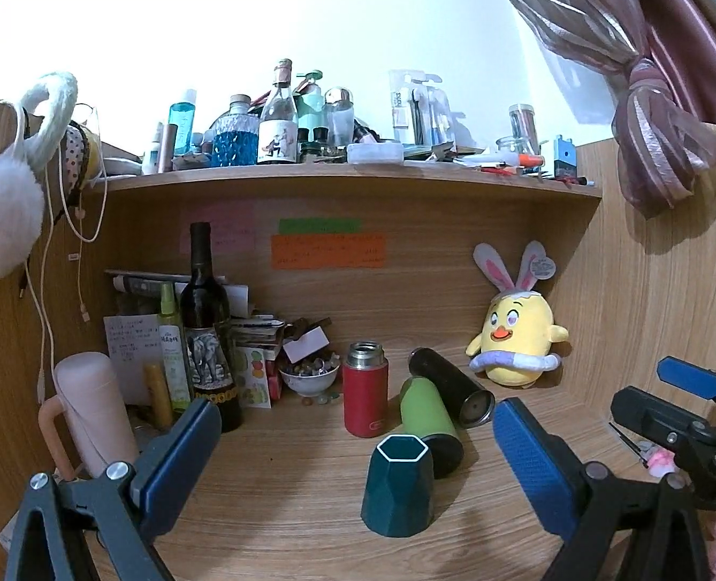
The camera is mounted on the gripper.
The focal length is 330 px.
**How far away does the dark green faceted cup near 399,485 sit from the point where this was shot?**
The camera is 243 millimeters from the dark green faceted cup near 399,485.

**Verify: the wooden desk near 277,550 has smaller depth from the camera than the green flask near 424,417. (Y/N)**
Y

**the yellow plush chick near 518,336 vs the spot at pixel 116,456, which is further away**
The yellow plush chick near 518,336 lies farther out.

**Depth to the red flask near 366,395, please.**
Looks like 413 millimeters.

**What depth does the camera see the black flask near 451,386 at?**
Around 467 millimeters.

**How far is the wine bottle near 208,330 from me, looking through this camera?**
The depth is 392 millimeters.

